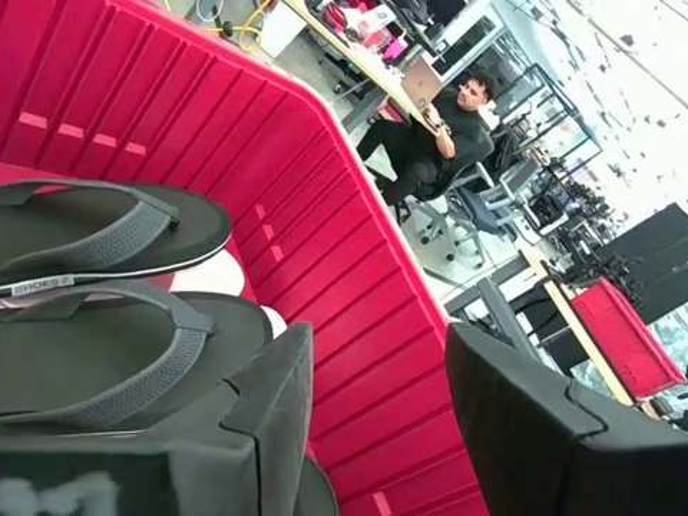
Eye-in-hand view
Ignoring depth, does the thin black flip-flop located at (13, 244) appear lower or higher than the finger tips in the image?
higher
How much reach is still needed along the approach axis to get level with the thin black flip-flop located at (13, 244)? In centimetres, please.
21.7cm
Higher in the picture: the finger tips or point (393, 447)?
the finger tips
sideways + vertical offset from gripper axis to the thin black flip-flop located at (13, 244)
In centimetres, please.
left by 24.2cm and down by 4.9cm
